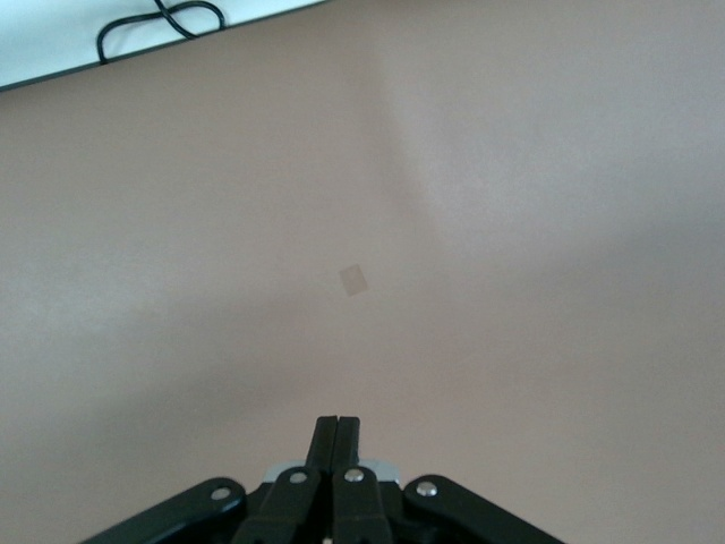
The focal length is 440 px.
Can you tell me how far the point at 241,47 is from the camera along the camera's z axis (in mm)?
456

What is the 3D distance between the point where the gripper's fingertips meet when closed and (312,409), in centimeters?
34.1

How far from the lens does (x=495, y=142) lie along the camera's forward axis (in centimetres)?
47.5

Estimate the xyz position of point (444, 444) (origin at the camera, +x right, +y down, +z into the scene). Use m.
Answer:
(0.090, 0.192, 0.500)

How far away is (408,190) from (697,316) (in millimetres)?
363

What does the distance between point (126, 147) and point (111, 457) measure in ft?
1.11

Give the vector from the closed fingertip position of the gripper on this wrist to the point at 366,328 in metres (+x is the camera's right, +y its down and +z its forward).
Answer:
(0.011, -0.006, 0.321)

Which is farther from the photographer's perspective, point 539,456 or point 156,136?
point 539,456

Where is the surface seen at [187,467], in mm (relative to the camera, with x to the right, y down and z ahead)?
(-201, 214, 490)

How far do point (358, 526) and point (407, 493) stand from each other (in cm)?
2.2

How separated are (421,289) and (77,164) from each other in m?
0.39

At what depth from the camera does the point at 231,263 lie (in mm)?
474

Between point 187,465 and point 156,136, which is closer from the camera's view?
point 156,136

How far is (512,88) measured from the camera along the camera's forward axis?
47.1cm

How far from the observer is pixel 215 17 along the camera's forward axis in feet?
1.48

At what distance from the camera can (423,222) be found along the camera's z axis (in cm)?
47.9

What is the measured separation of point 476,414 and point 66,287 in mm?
472

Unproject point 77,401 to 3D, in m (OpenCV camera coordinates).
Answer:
(-0.317, 0.137, 0.479)

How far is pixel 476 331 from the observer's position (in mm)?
491

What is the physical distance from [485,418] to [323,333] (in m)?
0.21

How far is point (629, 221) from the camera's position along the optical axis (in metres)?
0.49

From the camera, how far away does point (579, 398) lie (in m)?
0.50

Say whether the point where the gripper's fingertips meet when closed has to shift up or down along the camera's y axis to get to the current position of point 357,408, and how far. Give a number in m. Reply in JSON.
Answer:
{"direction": "down", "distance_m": 0.085}

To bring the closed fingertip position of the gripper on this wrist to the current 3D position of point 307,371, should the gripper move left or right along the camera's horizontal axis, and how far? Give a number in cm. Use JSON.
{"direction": "left", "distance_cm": 5.4}
